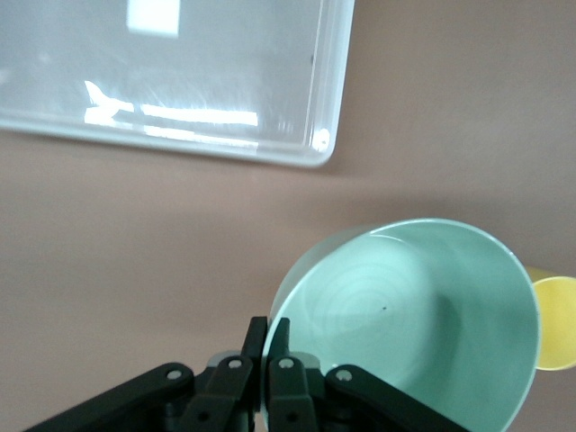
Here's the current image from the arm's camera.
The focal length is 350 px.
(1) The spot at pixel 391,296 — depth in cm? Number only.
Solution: 18.5
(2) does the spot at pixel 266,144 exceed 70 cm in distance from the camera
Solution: no
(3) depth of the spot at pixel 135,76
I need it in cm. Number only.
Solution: 30.8
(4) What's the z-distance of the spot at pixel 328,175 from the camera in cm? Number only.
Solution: 32.2
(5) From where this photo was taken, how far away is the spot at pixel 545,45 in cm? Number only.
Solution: 30.4
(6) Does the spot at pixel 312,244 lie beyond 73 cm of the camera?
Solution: no
